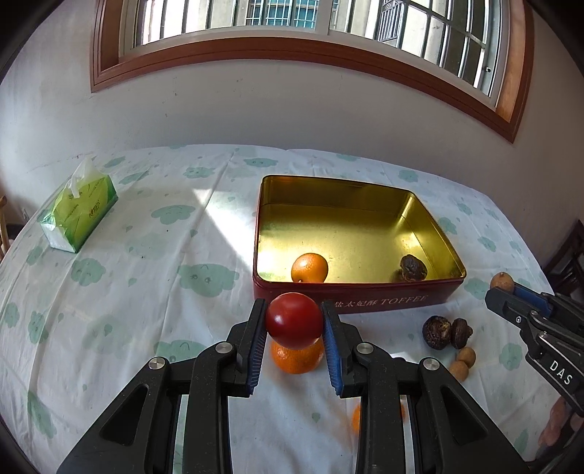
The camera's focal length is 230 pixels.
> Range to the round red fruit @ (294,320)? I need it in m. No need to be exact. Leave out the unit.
0.10
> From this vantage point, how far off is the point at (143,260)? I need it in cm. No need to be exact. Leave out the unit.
23
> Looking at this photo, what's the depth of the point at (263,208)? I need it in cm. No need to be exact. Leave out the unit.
32
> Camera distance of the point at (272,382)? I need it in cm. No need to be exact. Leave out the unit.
16
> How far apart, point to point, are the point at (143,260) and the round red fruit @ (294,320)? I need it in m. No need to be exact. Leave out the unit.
0.22
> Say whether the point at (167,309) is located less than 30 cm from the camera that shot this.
Yes
